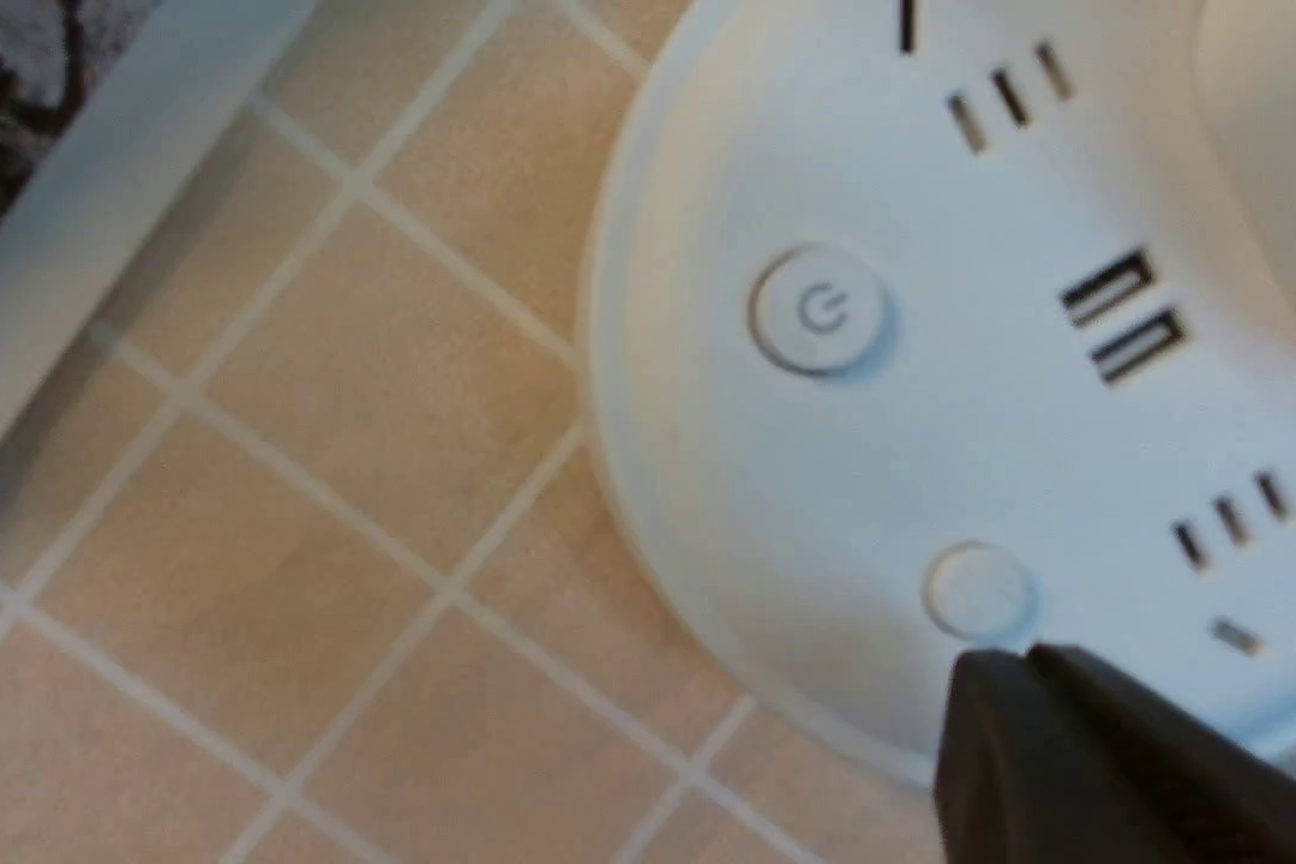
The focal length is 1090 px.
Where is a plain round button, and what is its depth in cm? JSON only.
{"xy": [978, 588], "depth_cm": 13.4}
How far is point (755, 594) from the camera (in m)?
0.134
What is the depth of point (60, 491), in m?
0.153
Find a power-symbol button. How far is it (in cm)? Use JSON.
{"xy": [821, 311], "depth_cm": 12.8}
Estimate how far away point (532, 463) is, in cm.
15.9
